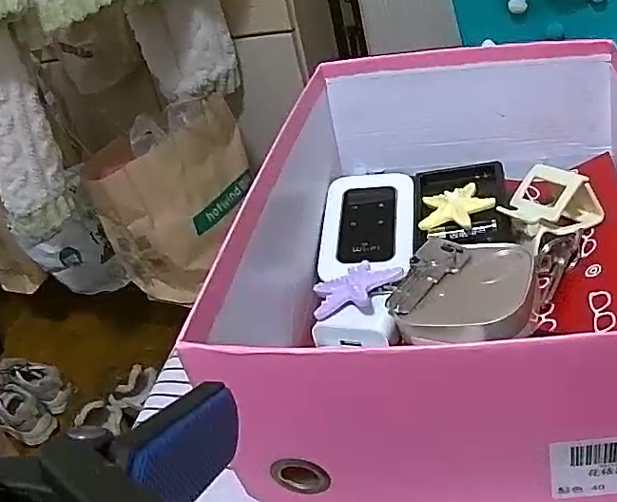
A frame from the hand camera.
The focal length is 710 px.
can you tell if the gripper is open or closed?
not for sure, since only one jaw with a blue pad is clearly in view.
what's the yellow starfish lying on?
a black tray-like item
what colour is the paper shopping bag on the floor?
brown
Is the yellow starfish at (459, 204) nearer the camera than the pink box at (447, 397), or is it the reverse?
pink box
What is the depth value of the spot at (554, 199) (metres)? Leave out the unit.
0.423
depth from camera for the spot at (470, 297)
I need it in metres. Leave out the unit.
0.359
